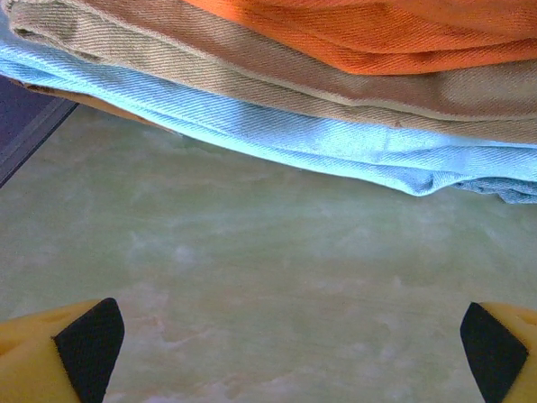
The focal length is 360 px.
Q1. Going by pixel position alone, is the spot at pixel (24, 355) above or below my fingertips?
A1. Below.

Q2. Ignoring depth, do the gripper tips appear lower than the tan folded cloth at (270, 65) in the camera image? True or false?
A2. True.

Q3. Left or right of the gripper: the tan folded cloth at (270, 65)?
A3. left

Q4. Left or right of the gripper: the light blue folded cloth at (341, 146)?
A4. right

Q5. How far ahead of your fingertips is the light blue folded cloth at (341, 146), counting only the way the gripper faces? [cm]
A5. 9.8

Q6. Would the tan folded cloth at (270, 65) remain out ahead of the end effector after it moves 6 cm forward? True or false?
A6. True.

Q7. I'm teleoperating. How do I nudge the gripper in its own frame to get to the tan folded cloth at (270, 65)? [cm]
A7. left: 1.0, up: 4.4, forward: 8.8

